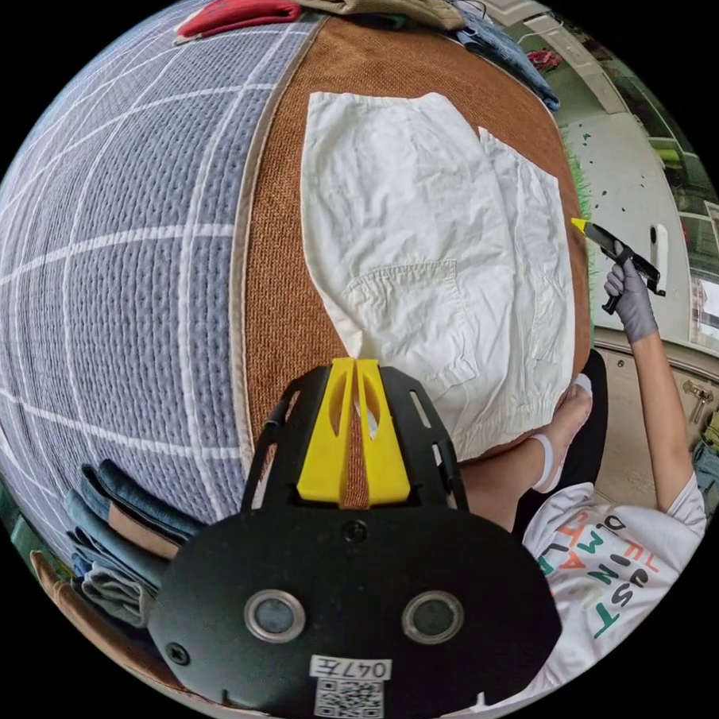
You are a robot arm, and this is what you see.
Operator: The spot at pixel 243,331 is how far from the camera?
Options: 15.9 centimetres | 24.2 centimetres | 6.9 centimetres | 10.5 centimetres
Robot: 24.2 centimetres
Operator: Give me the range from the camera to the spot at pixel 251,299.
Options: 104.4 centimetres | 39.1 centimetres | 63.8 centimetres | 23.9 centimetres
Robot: 23.9 centimetres
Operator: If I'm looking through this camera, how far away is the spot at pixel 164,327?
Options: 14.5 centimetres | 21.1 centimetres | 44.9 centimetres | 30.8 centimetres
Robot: 21.1 centimetres
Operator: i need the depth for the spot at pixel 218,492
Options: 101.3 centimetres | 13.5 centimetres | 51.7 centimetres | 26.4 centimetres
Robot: 26.4 centimetres
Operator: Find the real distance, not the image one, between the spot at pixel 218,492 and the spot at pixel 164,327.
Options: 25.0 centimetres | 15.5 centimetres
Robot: 25.0 centimetres
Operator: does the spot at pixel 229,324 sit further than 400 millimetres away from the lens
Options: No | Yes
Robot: No
